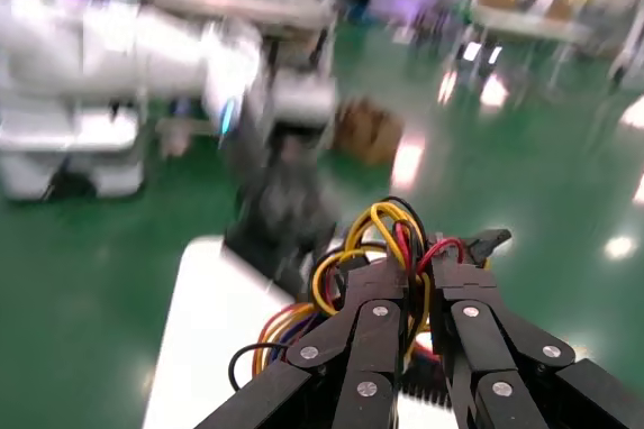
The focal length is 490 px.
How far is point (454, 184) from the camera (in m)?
3.240
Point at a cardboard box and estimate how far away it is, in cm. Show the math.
Pixel: (368, 135)
Opposite edges: (356, 158), (379, 106)
Span in pixels = √((379 - 356)² + (158 - 106)²) = 57 px
Actual span ≈ 36.7 cm
Distance from the camera = focal length · actual span / span in pixels = 490 · 36.7 / 57 = 315.5 cm
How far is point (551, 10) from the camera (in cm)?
596.4
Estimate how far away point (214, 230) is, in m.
2.441
